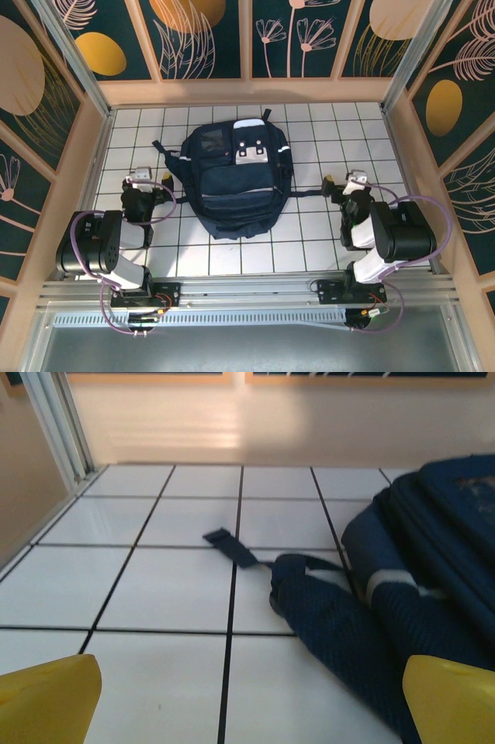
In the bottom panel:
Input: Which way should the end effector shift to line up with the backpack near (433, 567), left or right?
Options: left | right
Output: right
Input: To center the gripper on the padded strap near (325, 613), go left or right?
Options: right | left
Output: right
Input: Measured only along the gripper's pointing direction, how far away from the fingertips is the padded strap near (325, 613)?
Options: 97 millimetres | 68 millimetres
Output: 97 millimetres
